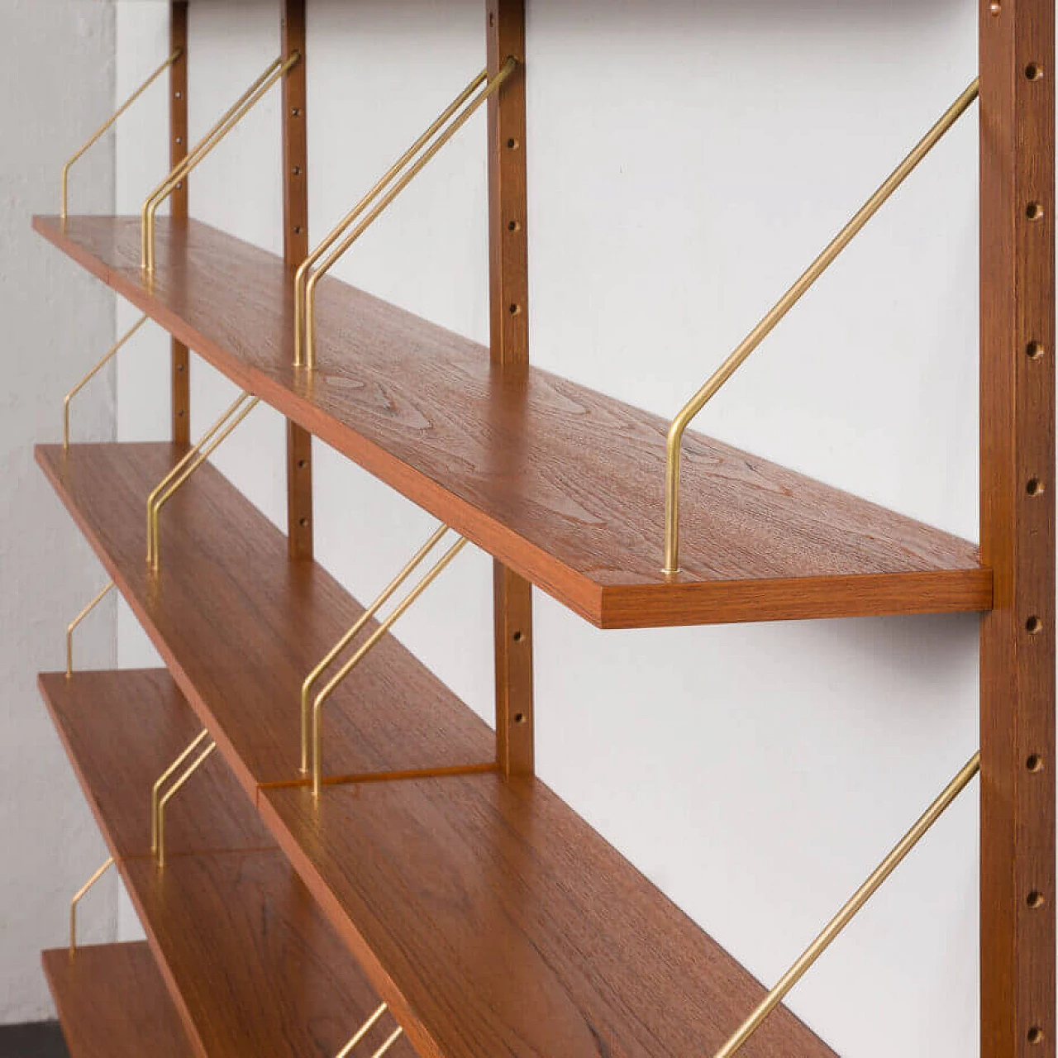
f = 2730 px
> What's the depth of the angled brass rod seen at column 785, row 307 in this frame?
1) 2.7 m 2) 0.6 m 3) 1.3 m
3
